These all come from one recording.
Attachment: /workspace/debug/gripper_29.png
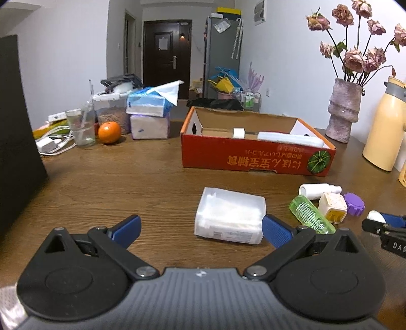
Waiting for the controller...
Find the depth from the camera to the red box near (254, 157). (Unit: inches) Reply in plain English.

The scene depth at the red box near (254, 157) is 13.8 inches.

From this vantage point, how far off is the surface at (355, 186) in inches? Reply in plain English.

The z-distance from the camera to the surface at (355, 186) is 13.4 inches.

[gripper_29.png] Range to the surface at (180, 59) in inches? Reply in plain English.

The range from the camera to the surface at (180, 59) is 158.6 inches.

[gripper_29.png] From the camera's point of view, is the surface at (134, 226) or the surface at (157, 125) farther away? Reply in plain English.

Between the surface at (134, 226) and the surface at (157, 125), the one that lies farther from the camera is the surface at (157, 125).

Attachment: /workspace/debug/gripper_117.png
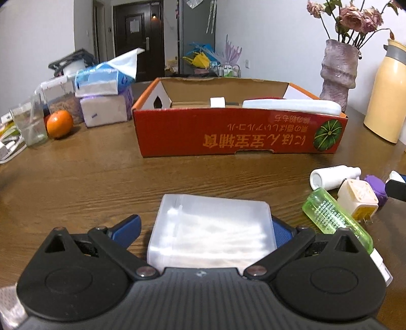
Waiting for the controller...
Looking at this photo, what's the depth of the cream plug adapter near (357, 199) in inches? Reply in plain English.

The depth of the cream plug adapter near (357, 199) is 5.8 inches.

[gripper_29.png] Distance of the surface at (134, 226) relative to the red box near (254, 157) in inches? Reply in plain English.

The red box near (254, 157) and the surface at (134, 226) are 11.0 inches apart.

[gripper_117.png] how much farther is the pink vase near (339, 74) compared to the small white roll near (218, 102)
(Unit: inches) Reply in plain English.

From the viewpoint, the pink vase near (339, 74) is farther than the small white roll near (218, 102) by approximately 3.9 inches.

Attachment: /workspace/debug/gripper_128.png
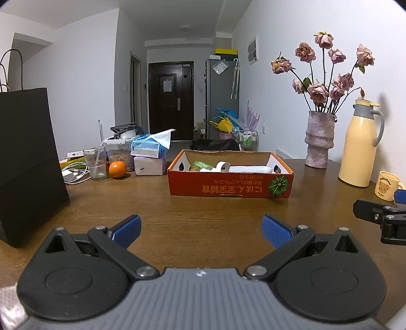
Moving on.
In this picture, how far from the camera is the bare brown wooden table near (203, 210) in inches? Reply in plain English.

In this image, the depth of the bare brown wooden table near (203, 210) is roughly 16.8 inches.

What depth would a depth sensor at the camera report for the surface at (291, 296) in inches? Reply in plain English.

Seen from the camera, the surface at (291, 296) lies at a depth of 1.7 inches.

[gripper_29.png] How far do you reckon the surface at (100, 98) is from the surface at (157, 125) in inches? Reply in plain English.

In the real scene, the surface at (100, 98) and the surface at (157, 125) are separated by 7.5 inches, point to point.

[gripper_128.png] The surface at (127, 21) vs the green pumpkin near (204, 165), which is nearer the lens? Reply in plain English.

Weighing the surface at (127, 21) against the green pumpkin near (204, 165) for camera distance, the nearer is the green pumpkin near (204, 165).

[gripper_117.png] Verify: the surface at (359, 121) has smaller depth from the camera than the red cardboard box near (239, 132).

No.

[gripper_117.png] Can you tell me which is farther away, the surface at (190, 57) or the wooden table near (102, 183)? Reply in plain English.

Between the surface at (190, 57) and the wooden table near (102, 183), the object deeper in the scene is the surface at (190, 57).

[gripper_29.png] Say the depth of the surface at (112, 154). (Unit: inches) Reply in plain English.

The camera sees the surface at (112, 154) at a depth of 16.3 inches.

